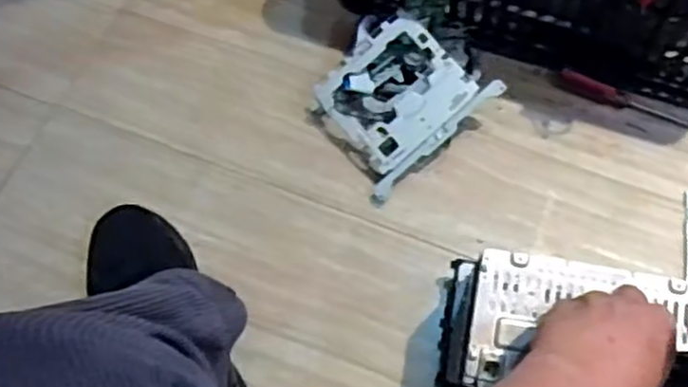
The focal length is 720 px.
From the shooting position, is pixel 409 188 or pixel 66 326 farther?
pixel 409 188

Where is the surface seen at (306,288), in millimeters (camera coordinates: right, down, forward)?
(-38, 100, 772)

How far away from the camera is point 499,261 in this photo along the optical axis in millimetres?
545

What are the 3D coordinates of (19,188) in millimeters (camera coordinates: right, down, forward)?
(-355, -7, 841)

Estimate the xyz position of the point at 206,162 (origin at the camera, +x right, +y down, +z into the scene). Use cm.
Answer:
(-15.6, -3.6, 84.7)

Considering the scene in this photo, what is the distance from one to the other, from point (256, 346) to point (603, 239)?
0.379m

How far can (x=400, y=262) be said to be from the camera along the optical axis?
2.496 feet

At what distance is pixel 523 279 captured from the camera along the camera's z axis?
0.541 metres

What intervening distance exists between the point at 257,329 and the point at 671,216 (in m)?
0.456

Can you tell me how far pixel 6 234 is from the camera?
0.814m

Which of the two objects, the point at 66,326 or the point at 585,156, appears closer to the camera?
the point at 66,326

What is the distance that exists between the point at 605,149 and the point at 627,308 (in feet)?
1.239

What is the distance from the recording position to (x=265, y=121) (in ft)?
2.808

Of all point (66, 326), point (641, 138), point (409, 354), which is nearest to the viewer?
point (66, 326)

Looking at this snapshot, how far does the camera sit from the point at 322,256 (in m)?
0.780

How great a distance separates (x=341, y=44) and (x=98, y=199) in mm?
329

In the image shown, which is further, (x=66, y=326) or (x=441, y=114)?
(x=441, y=114)

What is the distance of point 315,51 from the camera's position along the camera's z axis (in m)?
0.877

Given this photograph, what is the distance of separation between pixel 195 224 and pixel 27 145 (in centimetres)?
22.5

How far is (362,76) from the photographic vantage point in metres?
0.796

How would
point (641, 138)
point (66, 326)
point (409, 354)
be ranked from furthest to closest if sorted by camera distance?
point (641, 138) → point (409, 354) → point (66, 326)

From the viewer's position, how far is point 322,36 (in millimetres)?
878

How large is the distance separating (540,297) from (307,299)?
295 mm
